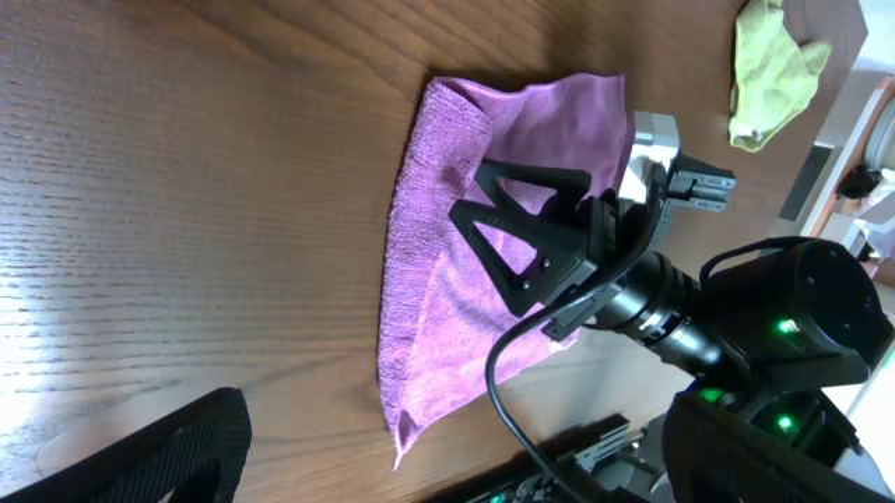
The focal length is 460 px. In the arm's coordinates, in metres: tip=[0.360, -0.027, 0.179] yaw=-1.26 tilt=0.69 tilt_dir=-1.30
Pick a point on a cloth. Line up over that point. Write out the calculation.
Cloth: pixel (557, 125)
Going straight down, the gripper lands at: (205, 181)
Offset right in the image ~ 0.265 m
Offset up in the image ~ -0.004 m
Image right, in the arm's axes = (cos(yaw), sin(yaw)) = (cos(-1.26), sin(-1.26)) = (0.306, -0.952)
Image up, in the arm's axes = (-sin(yaw), cos(yaw)) = (0.952, 0.306)
Move = offset right * image right + offset up * image up = 0.265 * (0.306, -0.952) + (-0.004) * (0.952, 0.306) = (0.077, -0.254) m
Target = tip + move = (0.360, -0.027) + (0.077, -0.254) = (0.437, -0.281) m
Length of the move = sqrt(0.077**2 + (-0.254)**2) = 0.265 m
Lined up already (within 0.02 m)? 0.265 >= 0.02, so no
